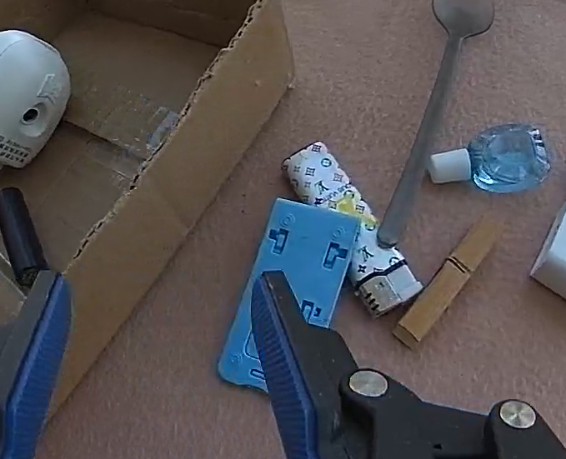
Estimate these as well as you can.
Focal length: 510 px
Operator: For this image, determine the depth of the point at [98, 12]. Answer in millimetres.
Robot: Approximately 292 mm.
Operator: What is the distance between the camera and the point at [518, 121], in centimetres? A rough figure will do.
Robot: Approximately 23 cm.
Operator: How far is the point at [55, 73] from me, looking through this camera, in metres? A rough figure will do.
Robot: Approximately 0.22 m.
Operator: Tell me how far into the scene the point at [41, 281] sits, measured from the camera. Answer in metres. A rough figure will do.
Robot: Approximately 0.10 m.
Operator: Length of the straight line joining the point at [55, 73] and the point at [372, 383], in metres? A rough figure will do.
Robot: Approximately 0.21 m.
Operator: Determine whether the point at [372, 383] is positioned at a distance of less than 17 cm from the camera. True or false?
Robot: True.
